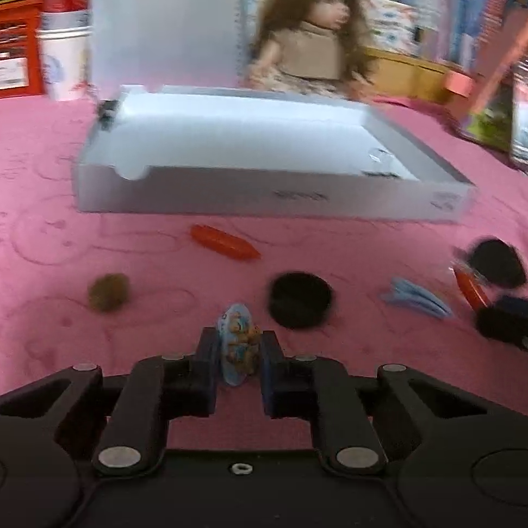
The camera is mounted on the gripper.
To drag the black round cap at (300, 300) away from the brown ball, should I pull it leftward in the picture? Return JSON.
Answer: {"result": "no"}
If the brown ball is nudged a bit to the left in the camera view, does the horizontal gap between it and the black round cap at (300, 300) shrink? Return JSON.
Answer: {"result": "no"}
